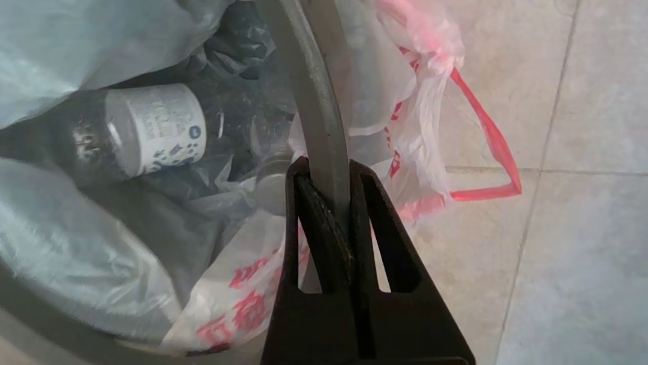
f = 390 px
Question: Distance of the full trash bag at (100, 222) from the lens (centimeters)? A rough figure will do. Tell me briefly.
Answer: From the viewpoint of this photo, the full trash bag at (100, 222) is 20 cm away.

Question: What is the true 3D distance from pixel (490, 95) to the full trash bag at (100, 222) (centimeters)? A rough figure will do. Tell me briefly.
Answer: The distance from pixel (490, 95) to the full trash bag at (100, 222) is 38 cm.

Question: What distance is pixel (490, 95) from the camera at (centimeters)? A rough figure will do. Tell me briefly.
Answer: The z-distance from the camera to pixel (490, 95) is 42 cm.

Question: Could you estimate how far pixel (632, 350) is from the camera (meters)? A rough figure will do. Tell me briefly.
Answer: Pixel (632, 350) lies at roughly 0.53 m from the camera.

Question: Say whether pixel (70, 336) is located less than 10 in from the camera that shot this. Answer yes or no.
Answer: Yes.

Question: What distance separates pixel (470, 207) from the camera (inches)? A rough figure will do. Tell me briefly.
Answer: Looking through the camera, pixel (470, 207) is about 18 in away.

